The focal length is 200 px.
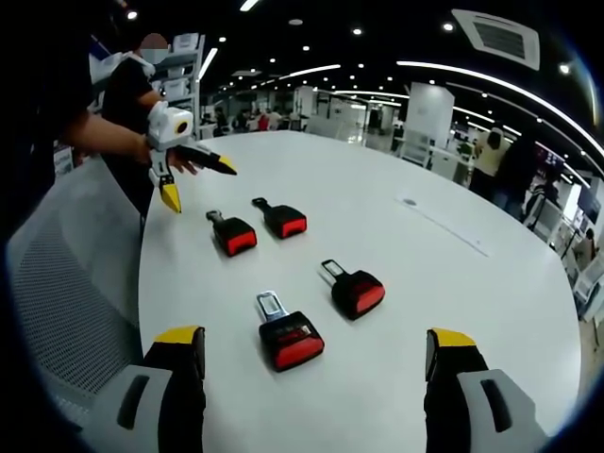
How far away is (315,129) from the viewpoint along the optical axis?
1.608m

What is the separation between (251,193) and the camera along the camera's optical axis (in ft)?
1.502

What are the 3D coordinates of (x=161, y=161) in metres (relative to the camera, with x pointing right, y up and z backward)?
(-0.247, 0.122, -0.254)

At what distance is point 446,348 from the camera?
0.073 metres

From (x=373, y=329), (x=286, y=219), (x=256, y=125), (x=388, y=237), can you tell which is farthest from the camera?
(x=256, y=125)

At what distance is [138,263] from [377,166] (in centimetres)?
86.3

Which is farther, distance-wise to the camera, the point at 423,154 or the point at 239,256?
the point at 423,154

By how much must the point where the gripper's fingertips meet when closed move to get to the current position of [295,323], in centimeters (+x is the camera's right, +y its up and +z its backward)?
(-1.6, -2.1, -4.8)

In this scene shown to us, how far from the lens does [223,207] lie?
399 millimetres

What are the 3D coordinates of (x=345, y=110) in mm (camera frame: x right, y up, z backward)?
(1098, 3683, -5092)

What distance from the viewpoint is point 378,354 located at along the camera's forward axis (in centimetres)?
17.1

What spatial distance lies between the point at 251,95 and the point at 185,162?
270.68 inches

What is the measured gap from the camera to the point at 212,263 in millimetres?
261

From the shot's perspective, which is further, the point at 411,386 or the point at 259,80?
the point at 259,80

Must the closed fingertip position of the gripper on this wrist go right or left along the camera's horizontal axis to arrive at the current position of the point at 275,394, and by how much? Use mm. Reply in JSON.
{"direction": "left", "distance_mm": 34}

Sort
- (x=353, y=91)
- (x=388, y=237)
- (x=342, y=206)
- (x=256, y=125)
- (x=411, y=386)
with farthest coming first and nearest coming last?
(x=353, y=91) → (x=256, y=125) → (x=342, y=206) → (x=388, y=237) → (x=411, y=386)

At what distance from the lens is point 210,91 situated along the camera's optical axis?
4572 mm

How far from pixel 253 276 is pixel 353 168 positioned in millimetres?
595

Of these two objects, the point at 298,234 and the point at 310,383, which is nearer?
the point at 310,383

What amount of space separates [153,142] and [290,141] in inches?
39.85

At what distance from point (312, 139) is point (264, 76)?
604.0 centimetres

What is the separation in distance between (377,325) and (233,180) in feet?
1.680

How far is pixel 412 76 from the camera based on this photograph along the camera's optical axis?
11.139ft

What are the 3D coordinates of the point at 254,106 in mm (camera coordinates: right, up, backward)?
(-1784, 4193, -5410)

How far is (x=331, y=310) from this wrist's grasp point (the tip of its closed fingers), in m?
0.096

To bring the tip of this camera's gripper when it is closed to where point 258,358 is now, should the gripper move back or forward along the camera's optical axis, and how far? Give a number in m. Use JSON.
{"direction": "forward", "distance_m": 0.036}

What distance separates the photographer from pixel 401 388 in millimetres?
136
